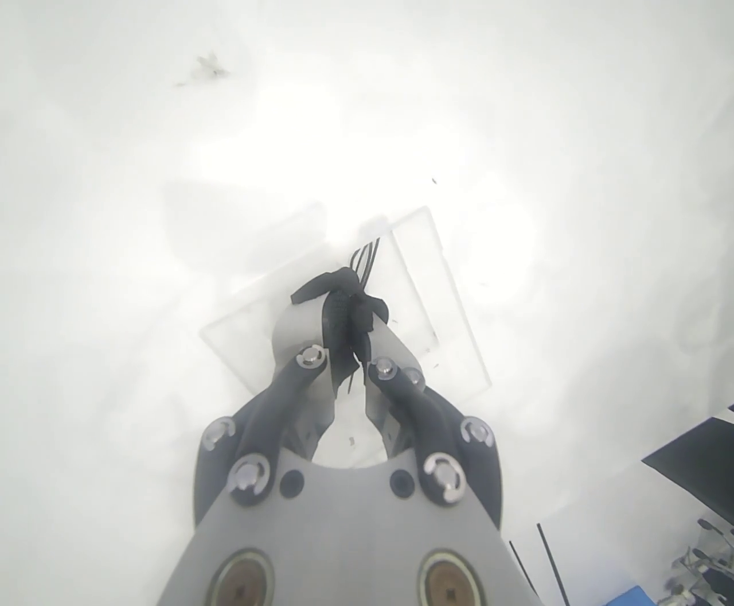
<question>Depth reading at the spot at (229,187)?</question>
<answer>116 millimetres</answer>
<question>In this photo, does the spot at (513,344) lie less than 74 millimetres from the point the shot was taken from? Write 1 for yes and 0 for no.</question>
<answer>0</answer>
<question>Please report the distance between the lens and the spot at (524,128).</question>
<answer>135 millimetres</answer>
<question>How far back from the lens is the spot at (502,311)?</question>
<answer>167 millimetres</answer>
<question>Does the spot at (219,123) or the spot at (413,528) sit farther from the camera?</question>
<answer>the spot at (219,123)</answer>
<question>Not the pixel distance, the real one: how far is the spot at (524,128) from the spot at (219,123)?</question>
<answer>151 millimetres</answer>
